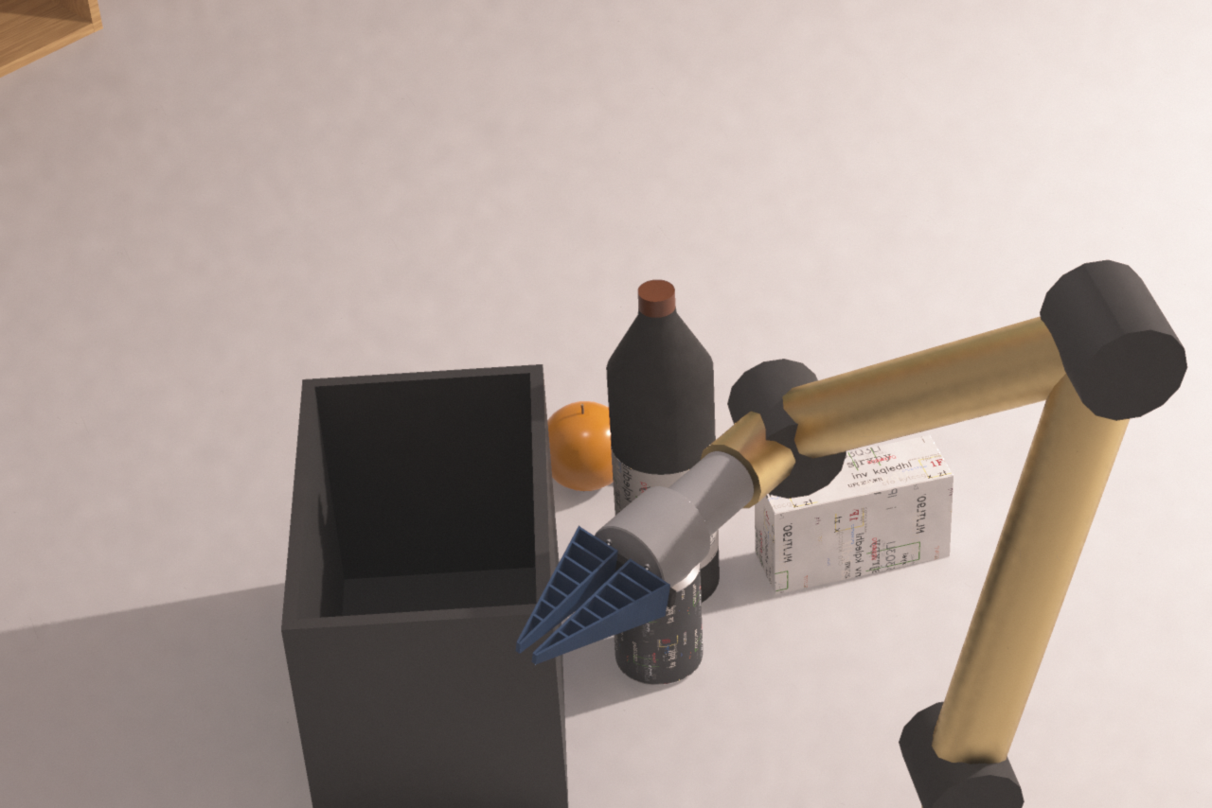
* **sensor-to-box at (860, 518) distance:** 218 cm
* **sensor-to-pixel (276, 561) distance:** 227 cm
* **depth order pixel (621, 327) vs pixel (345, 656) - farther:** pixel (621, 327)
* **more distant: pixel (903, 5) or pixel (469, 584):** pixel (903, 5)
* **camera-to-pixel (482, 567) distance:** 224 cm
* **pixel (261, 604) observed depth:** 223 cm
